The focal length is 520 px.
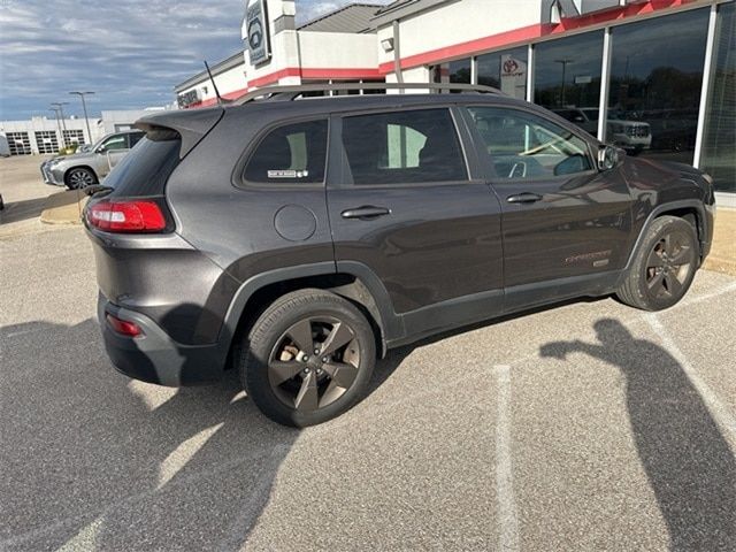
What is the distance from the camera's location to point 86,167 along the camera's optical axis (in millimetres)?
16125

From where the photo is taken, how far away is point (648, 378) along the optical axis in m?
3.30

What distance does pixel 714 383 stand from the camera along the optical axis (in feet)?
10.5

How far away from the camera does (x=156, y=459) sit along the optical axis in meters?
2.79

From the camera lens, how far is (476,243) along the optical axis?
3.30 meters

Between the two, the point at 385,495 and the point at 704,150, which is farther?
the point at 704,150

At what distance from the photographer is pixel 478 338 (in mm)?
4012

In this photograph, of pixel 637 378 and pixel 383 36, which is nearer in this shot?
pixel 637 378

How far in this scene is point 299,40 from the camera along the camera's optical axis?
14.5m

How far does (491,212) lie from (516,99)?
100cm

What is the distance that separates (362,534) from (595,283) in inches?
105

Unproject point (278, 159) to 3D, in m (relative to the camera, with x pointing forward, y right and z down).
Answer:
(2.87, -0.49, -0.65)

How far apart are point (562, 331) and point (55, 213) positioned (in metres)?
11.2

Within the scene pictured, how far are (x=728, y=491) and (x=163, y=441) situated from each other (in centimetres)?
284

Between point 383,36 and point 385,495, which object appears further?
point 383,36

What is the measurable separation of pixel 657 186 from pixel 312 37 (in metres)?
12.7

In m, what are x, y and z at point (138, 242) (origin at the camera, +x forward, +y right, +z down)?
(2.59, -1.14, -0.17)

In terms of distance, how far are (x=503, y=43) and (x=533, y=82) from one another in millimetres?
939

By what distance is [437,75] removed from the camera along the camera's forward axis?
487 inches

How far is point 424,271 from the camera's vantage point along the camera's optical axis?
3186mm

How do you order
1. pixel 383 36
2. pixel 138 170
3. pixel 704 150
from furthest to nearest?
pixel 383 36 > pixel 704 150 > pixel 138 170

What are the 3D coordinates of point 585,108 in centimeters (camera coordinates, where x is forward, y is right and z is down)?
(915, 384, -295)

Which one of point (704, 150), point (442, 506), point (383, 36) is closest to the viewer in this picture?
point (442, 506)
